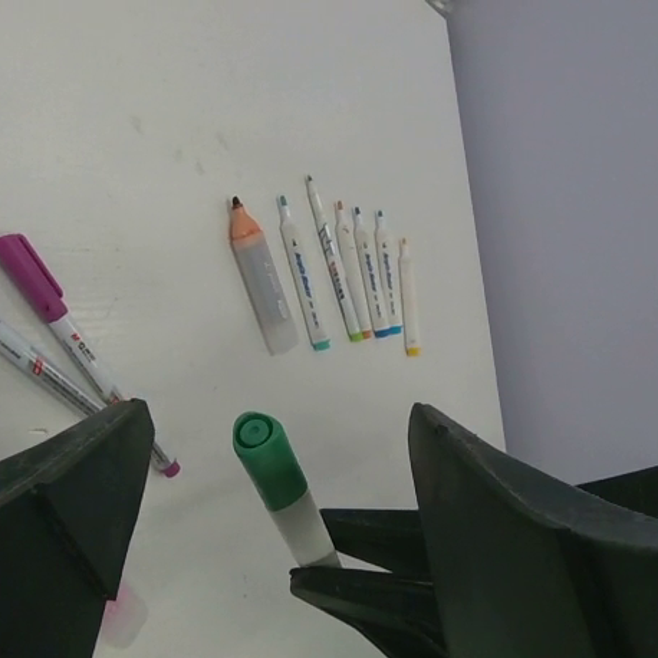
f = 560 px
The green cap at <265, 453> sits 18 mm from the gripper's fingertips.
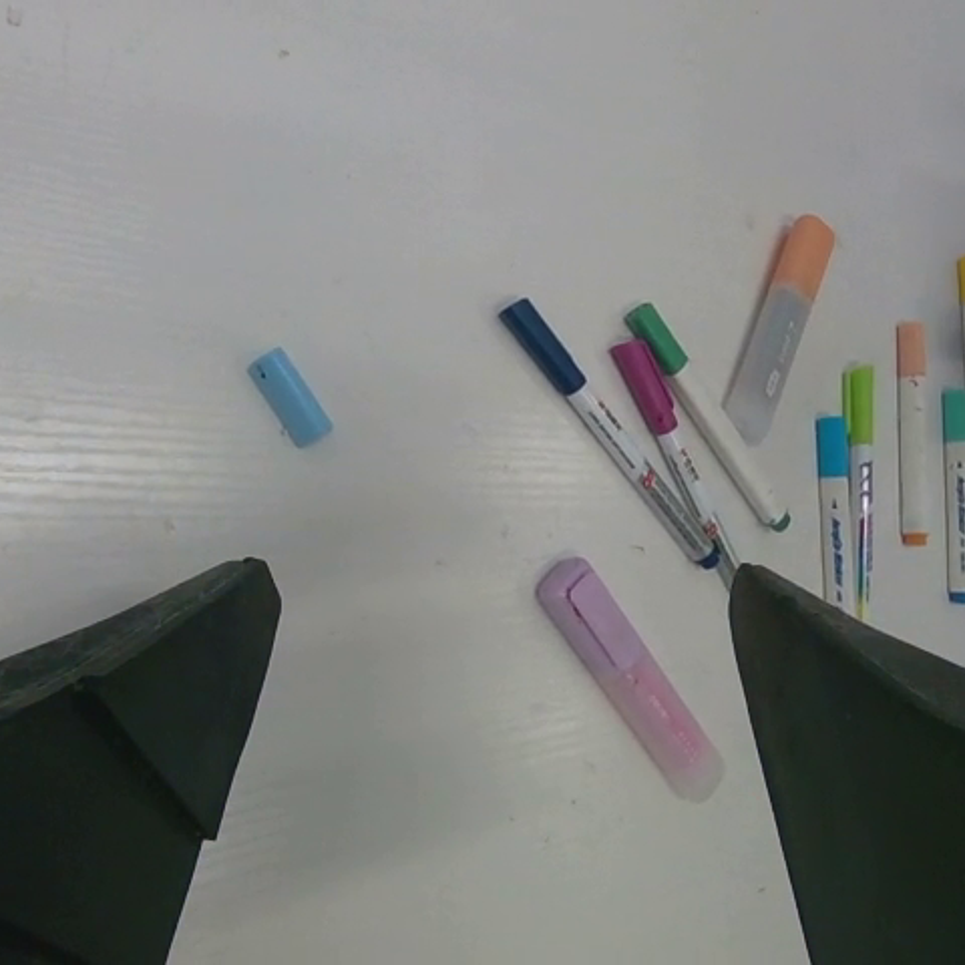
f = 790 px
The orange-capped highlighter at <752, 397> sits 233 mm from the gripper's fingertips.
